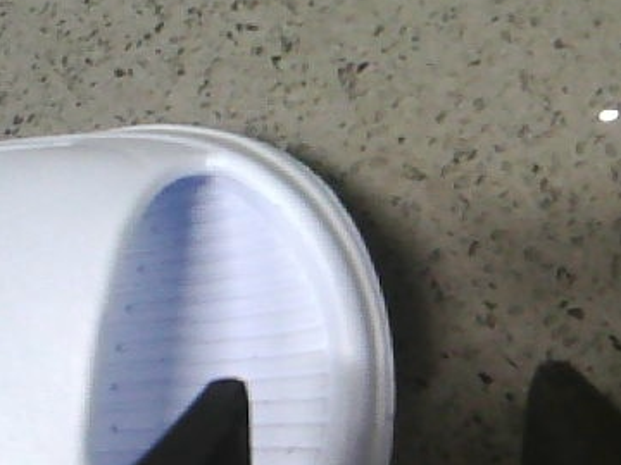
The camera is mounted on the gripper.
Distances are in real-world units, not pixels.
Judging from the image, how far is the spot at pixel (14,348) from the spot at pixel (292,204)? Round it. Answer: 0.05 metres.
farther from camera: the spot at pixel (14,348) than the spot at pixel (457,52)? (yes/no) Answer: No.
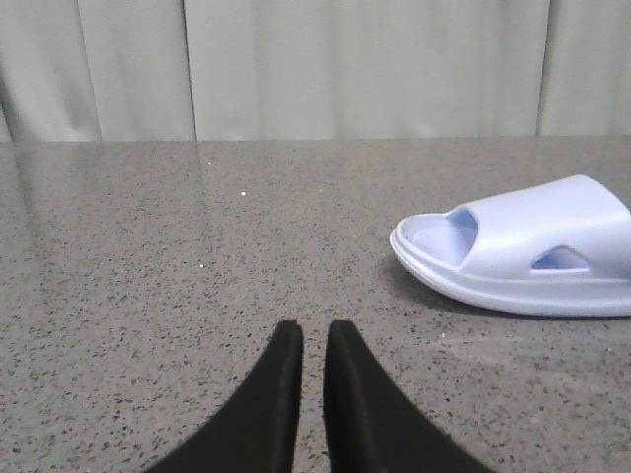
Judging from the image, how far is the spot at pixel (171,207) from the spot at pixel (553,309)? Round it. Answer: 0.31 metres.
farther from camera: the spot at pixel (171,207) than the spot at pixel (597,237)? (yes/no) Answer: Yes.
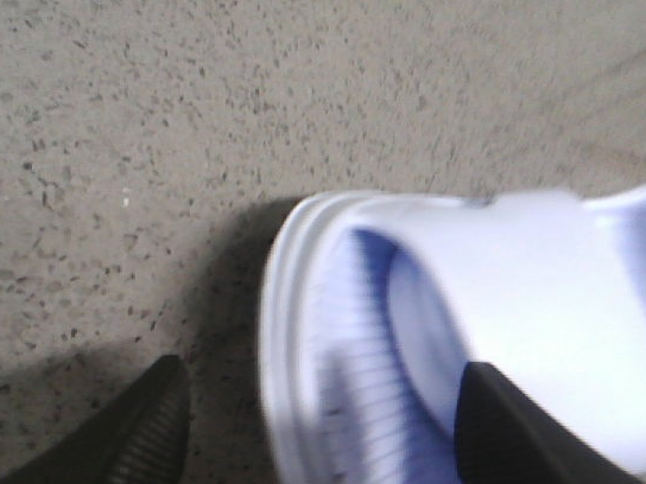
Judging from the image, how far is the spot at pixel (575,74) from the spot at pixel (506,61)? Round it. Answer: 0.08 metres.
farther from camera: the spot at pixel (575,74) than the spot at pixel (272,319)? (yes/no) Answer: Yes.
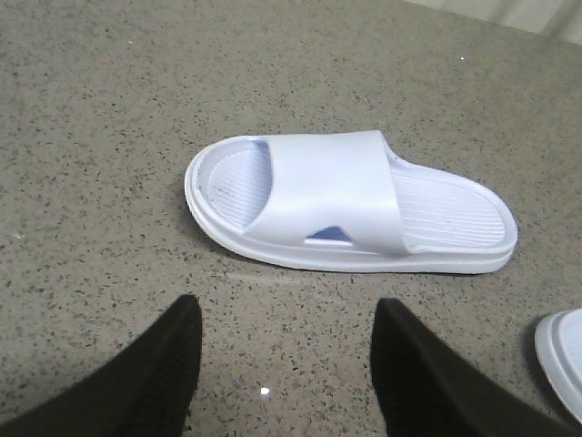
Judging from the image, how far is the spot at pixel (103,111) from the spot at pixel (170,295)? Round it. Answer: 0.15 metres.
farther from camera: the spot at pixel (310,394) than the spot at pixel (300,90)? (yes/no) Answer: No.
